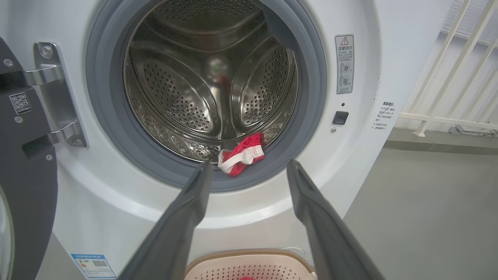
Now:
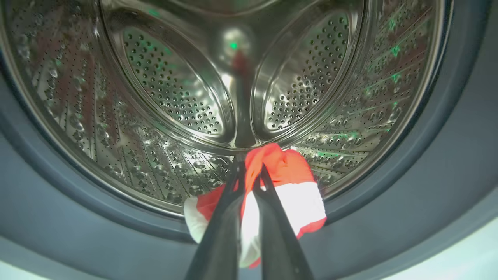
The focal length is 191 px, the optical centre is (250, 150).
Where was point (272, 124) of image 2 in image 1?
[247, 120]
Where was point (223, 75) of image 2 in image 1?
[211, 88]
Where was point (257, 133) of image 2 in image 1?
[237, 128]
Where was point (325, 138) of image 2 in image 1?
[281, 125]
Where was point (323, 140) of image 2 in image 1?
[280, 126]
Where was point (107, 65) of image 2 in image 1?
[132, 84]
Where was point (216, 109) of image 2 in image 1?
[207, 111]
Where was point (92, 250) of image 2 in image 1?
[157, 162]
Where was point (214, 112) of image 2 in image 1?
[206, 114]
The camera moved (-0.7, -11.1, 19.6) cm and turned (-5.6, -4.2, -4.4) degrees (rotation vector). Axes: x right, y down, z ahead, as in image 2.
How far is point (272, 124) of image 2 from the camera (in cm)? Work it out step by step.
Same point in image 1: (247, 120)
Lens distortion: small
With the camera's turn undone = (247, 120) rotated by (5.6, 4.2, 4.4) degrees = (264, 101)
Disparity in y = 101 − 124 = -23 px
Pixels from centre = 101 − 150 = -49 px
Depth = (focal length × move down − pixels from centre × move ahead) ÷ disparity = (191 × (-11.1) − (-49) × 19.6) ÷ (-23) = (-2120.1 − (-960.4)) ÷ (-23) = -1159.7 ÷ (-23) = 50.4 cm
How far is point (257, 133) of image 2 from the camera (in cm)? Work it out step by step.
Same point in image 1: (237, 128)
Lens distortion: small
With the camera's turn undone = (237, 128) rotated by (5.6, 4.2, 4.4) degrees = (253, 108)
Disparity in y = 108 − 133 = -25 px
Pixels from centre = 108 − 150 = -42 px
Depth = (focal length × move down − pixels from centre × move ahead) ÷ disparity = (191 × (-11.1) − (-42) × 19.6) ÷ (-25) = (-2120.1 − (-823.2)) ÷ (-25) = -1296.9 ÷ (-25) = 51.9 cm
